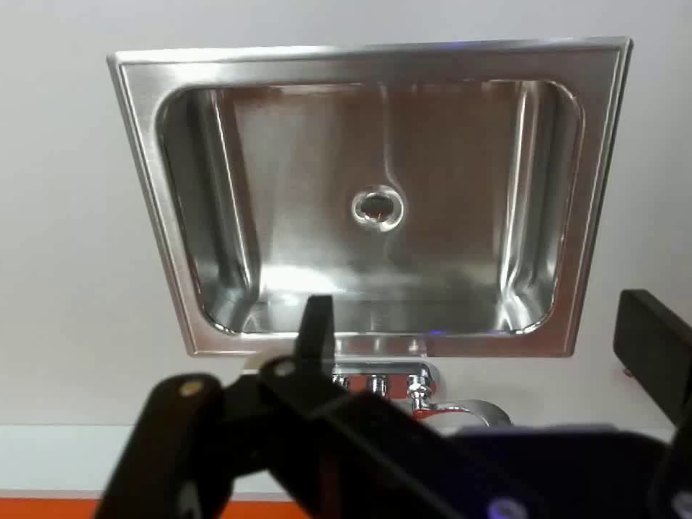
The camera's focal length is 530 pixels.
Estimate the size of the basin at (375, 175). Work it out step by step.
Real size ≈ 47.3 cm
Edges: (149, 208), (601, 196)
Apparent size = √((601 - 149)² + (208 - 196)²) = 452 px
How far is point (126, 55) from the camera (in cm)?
48.7
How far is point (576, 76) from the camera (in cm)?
48.0
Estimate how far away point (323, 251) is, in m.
0.708
